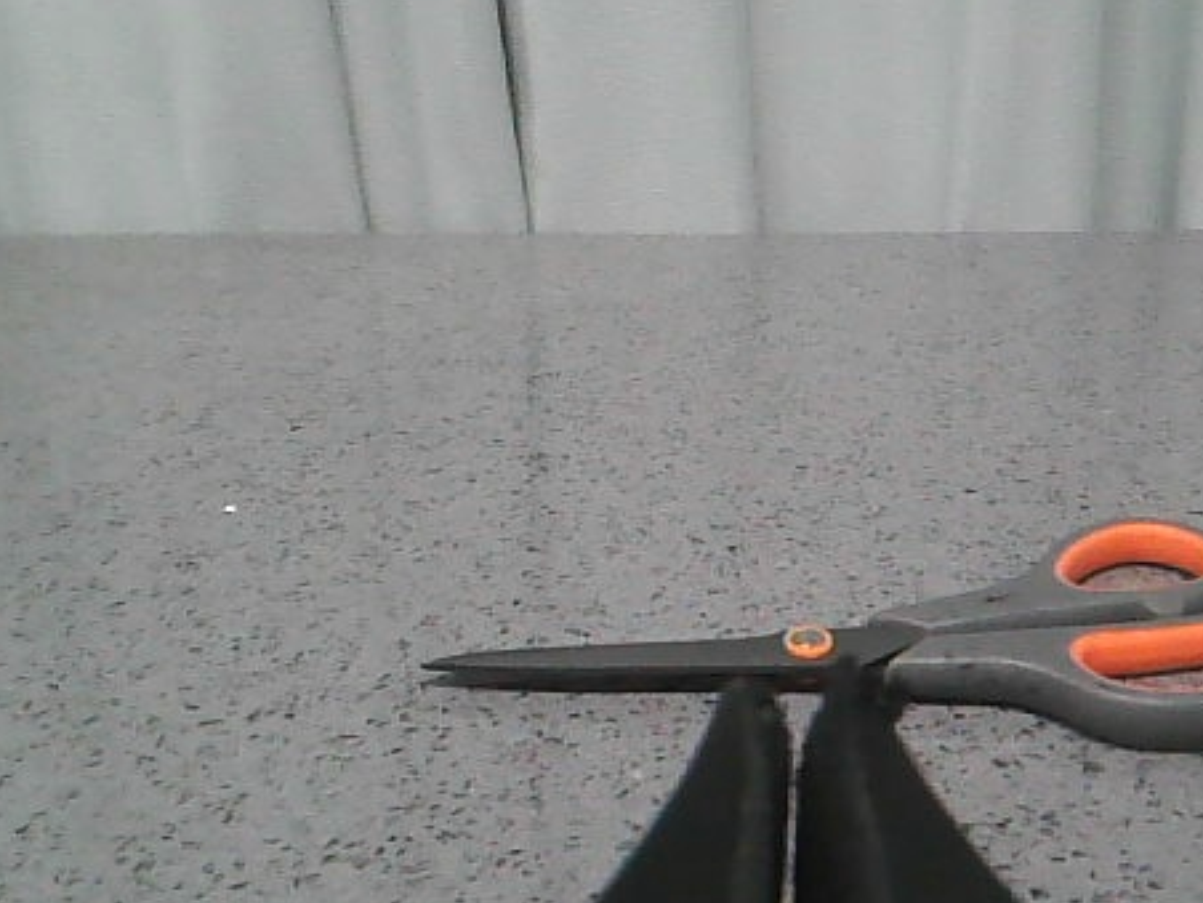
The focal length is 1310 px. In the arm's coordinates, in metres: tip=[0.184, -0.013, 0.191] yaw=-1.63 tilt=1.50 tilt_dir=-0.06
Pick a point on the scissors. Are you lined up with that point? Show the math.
Scissors: at (1010, 643)
Going straight down, the gripper lands: below the picture
Gap right in the picture ≈ 0.049 m
Gap up in the picture ≈ 0.140 m
Picture right, in the arm's axes = (cos(yaw), sin(yaw)) = (cos(-1.63), sin(-1.63)) = (-0.059, -0.998)
Picture up, in the arm's axes = (-sin(yaw), cos(yaw)) = (0.998, -0.059)
Move = gap right × picture right + gap up × picture up = 0.049 × (-0.059, -0.998) + 0.140 × (0.998, -0.059) = (0.137, -0.057) m
Goal = tip + move = (0.184, -0.013) + (0.137, -0.057) = (0.321, -0.070) m
Length of the move = √(0.137² + (-0.057)²) = 0.148 m
Lined up (within 0.02 m)? 0.148 ≥ 0.02, so no
